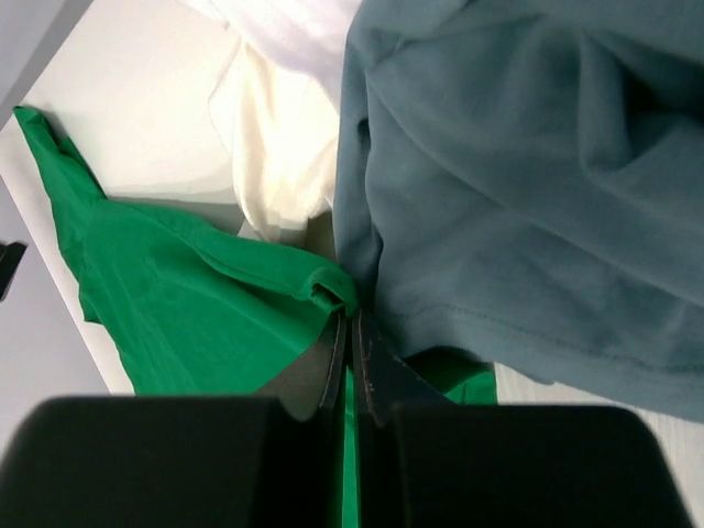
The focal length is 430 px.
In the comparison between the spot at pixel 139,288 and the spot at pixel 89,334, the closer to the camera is the spot at pixel 139,288.
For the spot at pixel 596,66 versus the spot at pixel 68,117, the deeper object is the spot at pixel 68,117.
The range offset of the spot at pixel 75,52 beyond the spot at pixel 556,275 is 21 cm.
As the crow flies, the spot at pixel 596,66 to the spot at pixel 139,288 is 47 cm.
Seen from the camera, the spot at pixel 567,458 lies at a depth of 3 cm.
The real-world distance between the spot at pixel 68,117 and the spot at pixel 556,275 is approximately 46 cm.
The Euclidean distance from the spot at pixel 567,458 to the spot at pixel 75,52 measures 45 cm.
